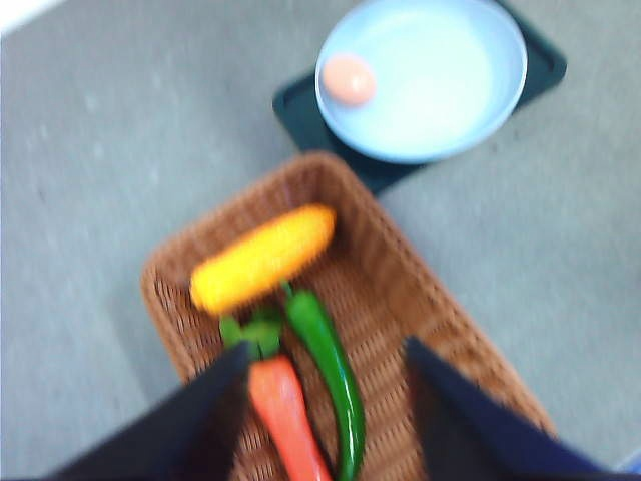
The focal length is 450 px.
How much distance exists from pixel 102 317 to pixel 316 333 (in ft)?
0.740

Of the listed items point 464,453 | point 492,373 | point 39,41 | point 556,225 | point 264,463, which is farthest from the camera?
point 39,41

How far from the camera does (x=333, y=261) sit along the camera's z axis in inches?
16.16

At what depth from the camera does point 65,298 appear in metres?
0.454

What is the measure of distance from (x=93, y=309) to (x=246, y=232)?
0.174 meters

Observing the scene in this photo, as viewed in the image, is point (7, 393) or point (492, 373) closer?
point (492, 373)

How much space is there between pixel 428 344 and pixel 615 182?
0.753 ft

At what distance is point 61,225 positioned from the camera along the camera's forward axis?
0.489 m

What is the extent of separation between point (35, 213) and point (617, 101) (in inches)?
24.11

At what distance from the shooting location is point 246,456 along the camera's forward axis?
1.084ft

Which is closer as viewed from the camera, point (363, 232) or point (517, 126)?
point (363, 232)

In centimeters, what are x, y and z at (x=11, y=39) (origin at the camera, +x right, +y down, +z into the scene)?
(-44.3, -27.6, 62.3)

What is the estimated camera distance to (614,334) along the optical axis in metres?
0.363

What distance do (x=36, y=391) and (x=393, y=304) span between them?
337 mm

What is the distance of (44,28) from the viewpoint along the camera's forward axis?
24.43 inches

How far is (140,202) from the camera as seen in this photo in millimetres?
485

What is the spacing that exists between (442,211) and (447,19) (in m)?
0.226

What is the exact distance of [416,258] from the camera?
34.6cm

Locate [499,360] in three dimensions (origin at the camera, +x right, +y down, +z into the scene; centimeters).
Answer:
(11.2, 8.1, 30.9)

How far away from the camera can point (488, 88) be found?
0.462m

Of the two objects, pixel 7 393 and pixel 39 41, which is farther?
pixel 39 41

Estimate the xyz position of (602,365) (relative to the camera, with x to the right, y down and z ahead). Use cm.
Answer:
(20.9, 9.8, 35.6)

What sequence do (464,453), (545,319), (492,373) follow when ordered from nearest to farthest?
(464,453)
(492,373)
(545,319)
